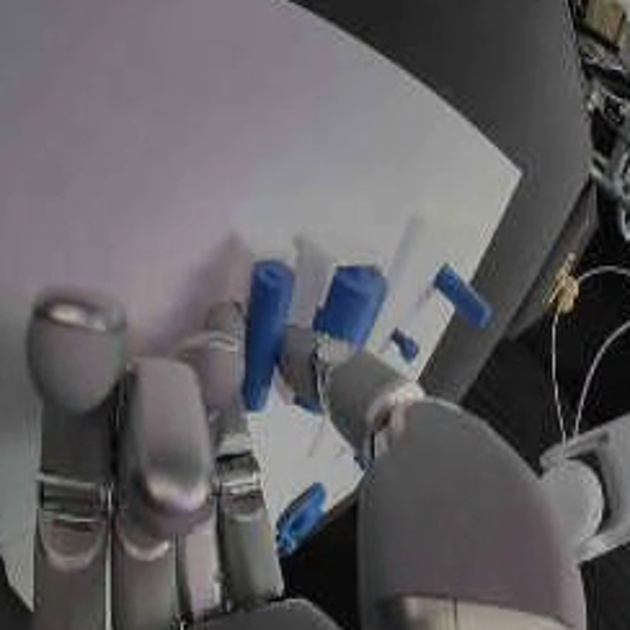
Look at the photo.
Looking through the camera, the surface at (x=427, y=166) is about 7.2 inches away.
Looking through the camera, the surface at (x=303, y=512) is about 12.4 inches away.
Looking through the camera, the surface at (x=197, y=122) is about 3.7 inches away.
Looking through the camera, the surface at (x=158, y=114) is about 3.4 inches away.
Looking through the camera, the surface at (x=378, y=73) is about 5.2 inches away.
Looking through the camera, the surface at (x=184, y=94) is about 3.5 inches away.
